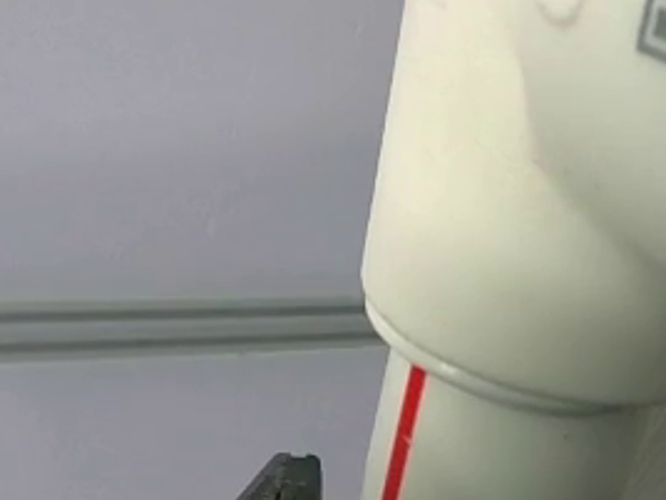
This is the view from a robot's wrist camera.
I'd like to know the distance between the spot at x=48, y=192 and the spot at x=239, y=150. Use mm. I get 120 mm.
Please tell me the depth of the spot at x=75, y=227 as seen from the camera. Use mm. Roughly 656 mm.
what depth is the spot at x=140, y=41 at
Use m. 0.58 m.
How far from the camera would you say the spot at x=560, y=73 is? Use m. 0.06 m or so.
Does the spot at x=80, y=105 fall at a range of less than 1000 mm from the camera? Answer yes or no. Yes.
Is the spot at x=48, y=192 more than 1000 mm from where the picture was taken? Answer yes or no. No.
